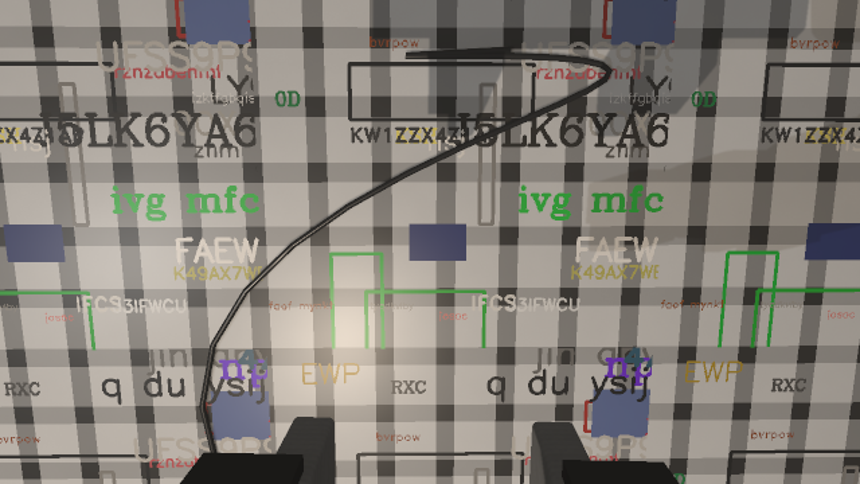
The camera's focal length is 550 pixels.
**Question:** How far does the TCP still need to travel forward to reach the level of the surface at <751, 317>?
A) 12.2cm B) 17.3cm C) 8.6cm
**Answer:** B

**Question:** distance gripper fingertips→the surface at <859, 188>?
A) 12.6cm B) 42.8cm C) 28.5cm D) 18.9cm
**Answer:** C

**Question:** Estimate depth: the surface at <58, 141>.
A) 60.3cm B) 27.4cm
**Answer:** B

